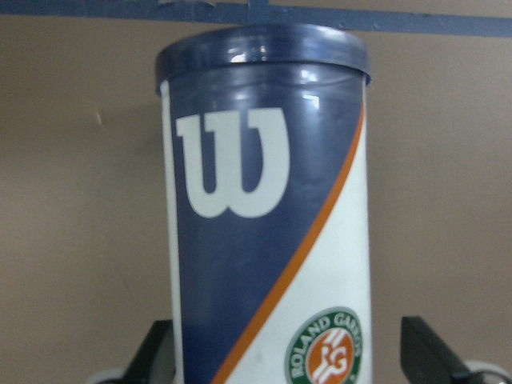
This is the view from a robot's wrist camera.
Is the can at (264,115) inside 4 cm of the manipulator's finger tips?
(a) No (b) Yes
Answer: (a)
